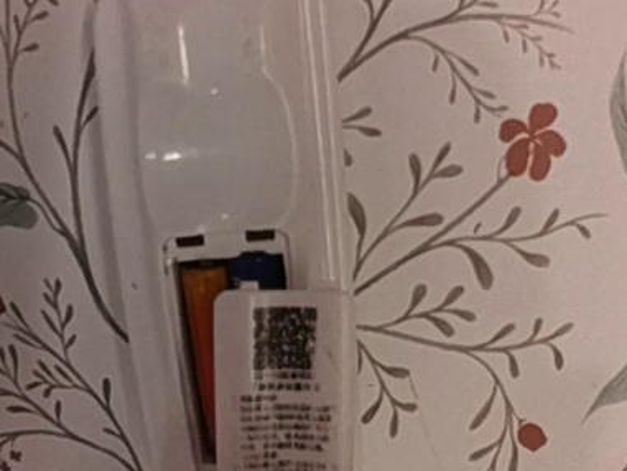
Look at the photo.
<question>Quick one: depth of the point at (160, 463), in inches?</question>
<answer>I'd estimate 5.3 in.</answer>
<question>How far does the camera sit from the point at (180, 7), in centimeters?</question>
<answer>It's about 9.8 cm away.</answer>
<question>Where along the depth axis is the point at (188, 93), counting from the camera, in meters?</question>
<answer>It's roughly 0.099 m from the lens.</answer>
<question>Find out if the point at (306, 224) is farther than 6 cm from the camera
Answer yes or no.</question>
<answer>Yes.</answer>
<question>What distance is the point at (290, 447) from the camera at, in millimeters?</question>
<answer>Roughly 90 mm from the viewpoint.</answer>
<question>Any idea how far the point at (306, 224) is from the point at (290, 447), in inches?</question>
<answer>About 1.6 in apart.</answer>
